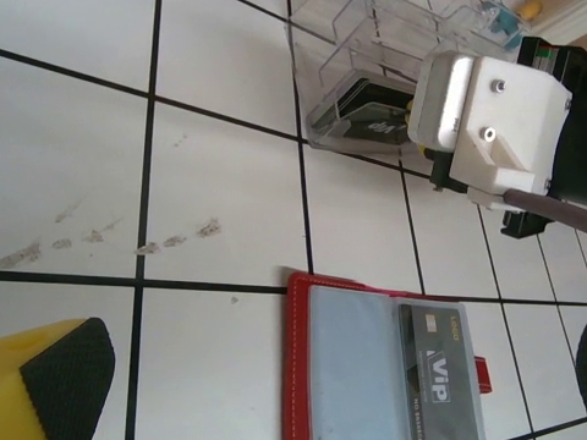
How far is the dark grey VIP card at pixel (440,377) from the end of the gripper fingers in cm? Reply in plain English.
Answer: Distance from the claw tips to the dark grey VIP card at pixel (440,377) is estimated at 23.9 centimetres.
